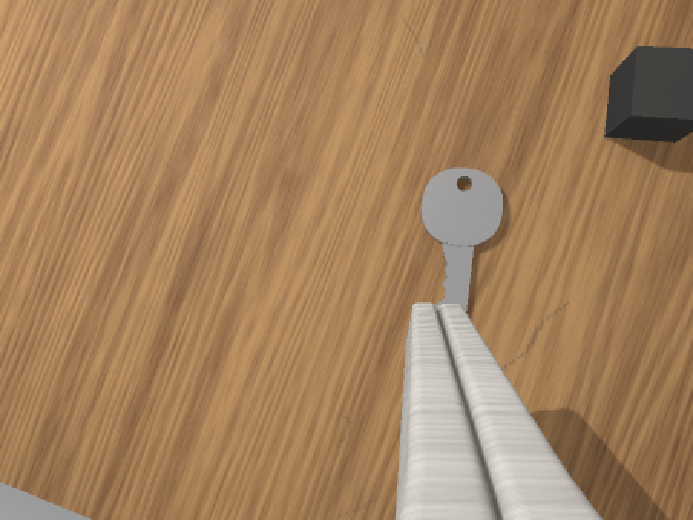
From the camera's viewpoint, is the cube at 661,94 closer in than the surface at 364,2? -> Yes
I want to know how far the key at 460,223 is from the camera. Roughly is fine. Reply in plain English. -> Close to 6 inches.
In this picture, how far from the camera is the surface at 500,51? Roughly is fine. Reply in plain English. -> Close to 6 inches.
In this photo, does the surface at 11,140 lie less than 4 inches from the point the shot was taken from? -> No
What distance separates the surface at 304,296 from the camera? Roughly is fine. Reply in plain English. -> Depth: 6 inches.
